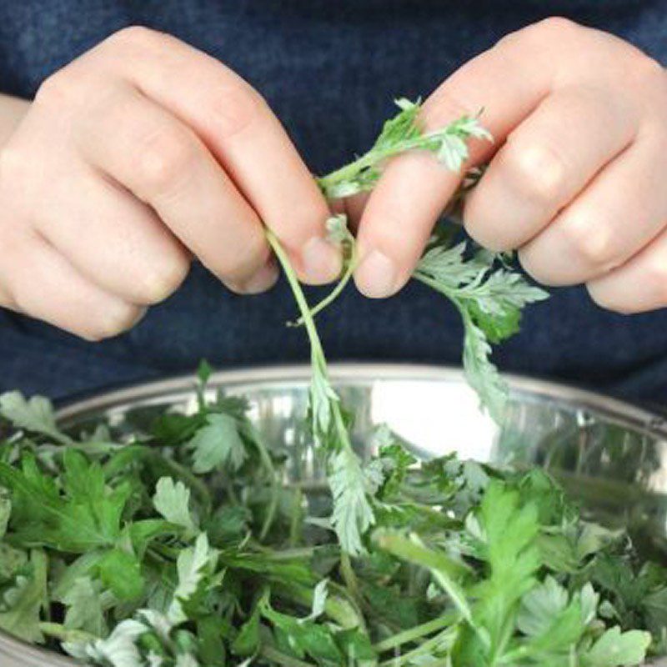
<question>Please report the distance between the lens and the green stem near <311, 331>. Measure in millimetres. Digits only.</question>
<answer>501</answer>
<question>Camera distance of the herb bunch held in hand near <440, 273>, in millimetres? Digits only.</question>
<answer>526</answer>
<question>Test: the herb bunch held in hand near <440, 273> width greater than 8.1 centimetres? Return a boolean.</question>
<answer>False</answer>
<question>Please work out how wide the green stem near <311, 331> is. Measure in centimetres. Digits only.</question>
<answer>0.2</answer>
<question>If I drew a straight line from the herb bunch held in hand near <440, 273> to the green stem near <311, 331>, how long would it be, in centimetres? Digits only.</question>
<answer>4.1</answer>
